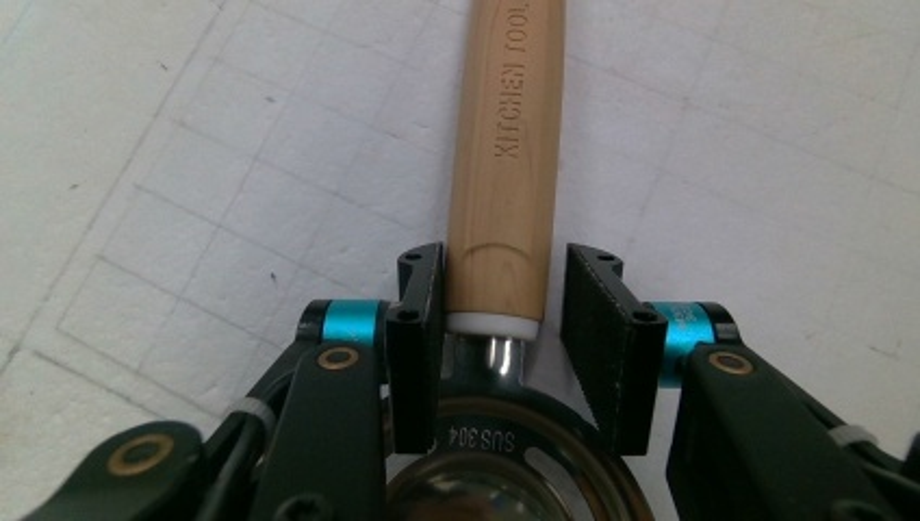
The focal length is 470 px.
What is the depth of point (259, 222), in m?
0.11
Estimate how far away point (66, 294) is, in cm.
11.1
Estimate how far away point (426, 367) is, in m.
0.07
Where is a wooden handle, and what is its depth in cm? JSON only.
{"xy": [506, 161], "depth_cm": 9.2}
